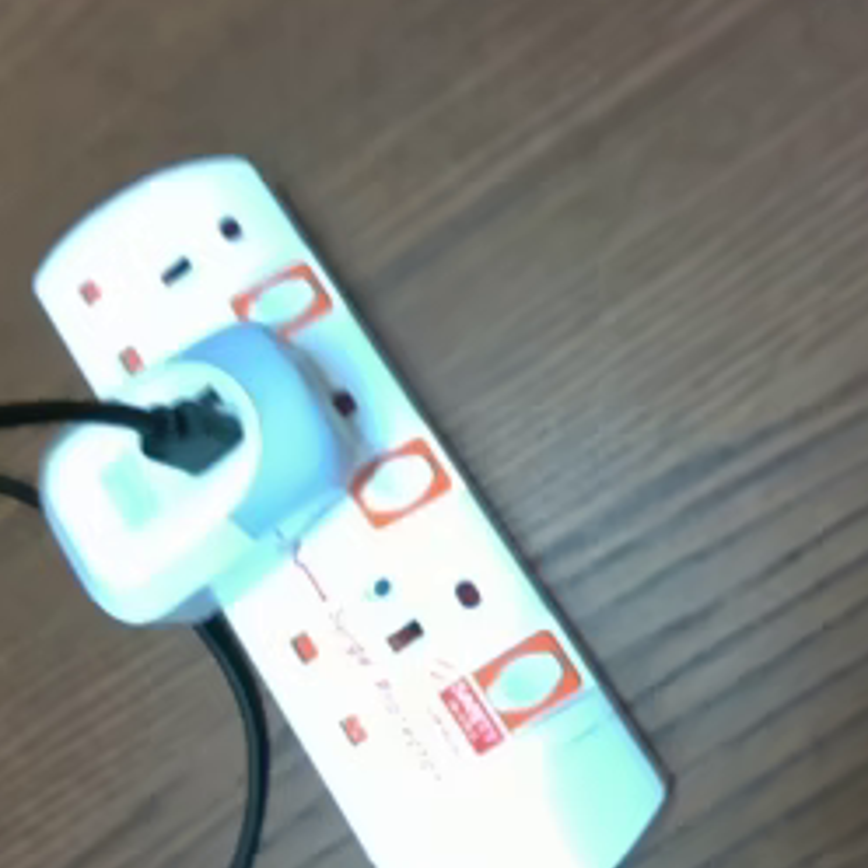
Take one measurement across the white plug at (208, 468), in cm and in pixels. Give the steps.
Physical span ≈ 7.0 cm
Endpoints: (74, 573), (317, 384)
Apparent span = √((317 − 74)² + (573 − 384)²) = 308 px
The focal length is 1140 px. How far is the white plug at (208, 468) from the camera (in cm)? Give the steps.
Depth = focal length × physical span / apparent span = 1140 × 7.0 / 308 = 25.9 cm
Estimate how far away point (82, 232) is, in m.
0.30
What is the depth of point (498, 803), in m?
0.26
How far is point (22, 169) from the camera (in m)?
0.34
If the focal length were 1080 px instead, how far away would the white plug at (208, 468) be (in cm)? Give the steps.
Depth = focal length × physical span / apparent span = 1080 × 7.0 / 308 = 24.5 cm
